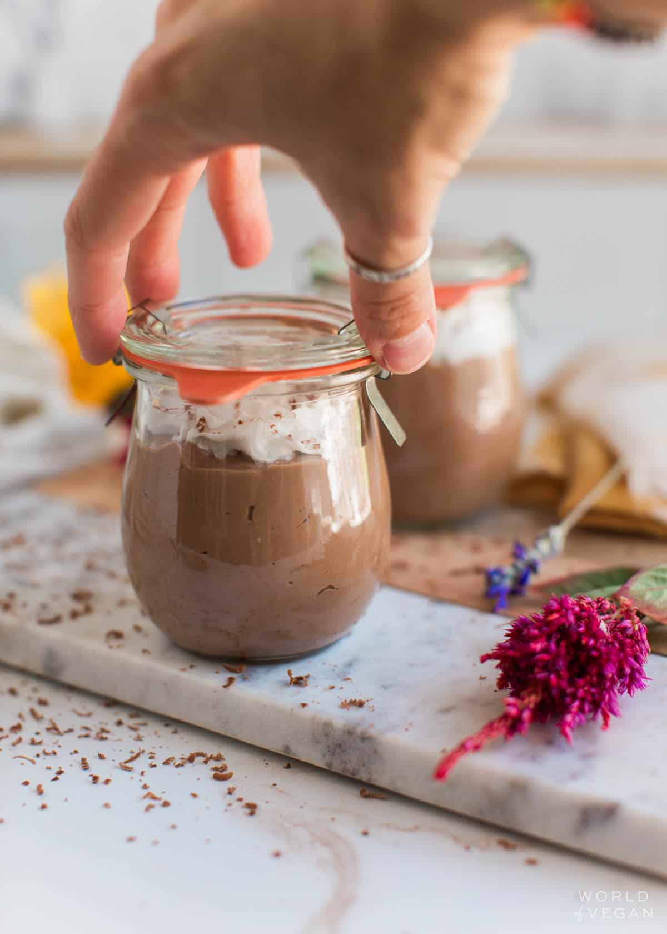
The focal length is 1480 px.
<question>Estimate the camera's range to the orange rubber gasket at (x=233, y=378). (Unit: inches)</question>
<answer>13.5</answer>
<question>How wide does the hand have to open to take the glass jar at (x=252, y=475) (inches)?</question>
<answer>2.5</answer>
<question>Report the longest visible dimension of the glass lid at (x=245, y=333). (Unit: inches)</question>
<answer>2.4</answer>
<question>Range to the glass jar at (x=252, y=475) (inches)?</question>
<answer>14.0</answer>
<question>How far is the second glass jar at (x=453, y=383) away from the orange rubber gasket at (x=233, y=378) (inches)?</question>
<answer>4.7</answer>
